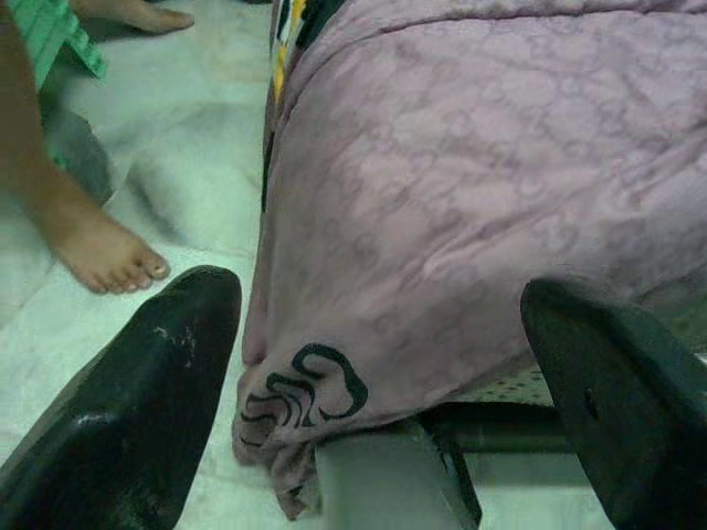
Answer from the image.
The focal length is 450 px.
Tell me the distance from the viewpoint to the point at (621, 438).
About 67 millimetres

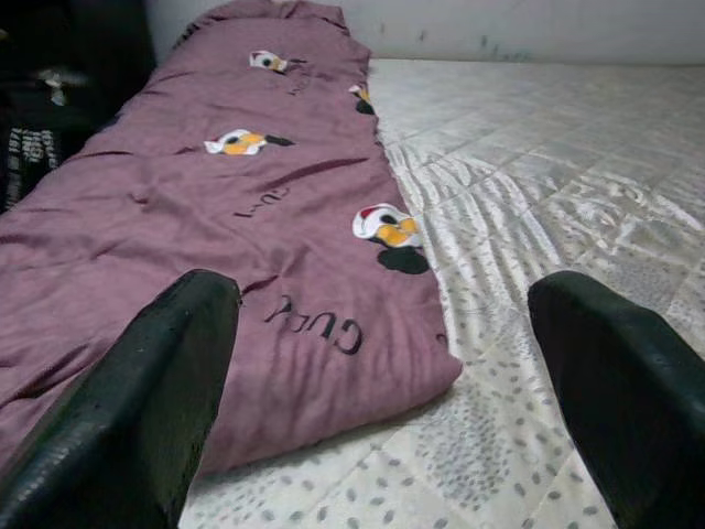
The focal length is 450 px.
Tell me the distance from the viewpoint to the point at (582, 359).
About 82 millimetres

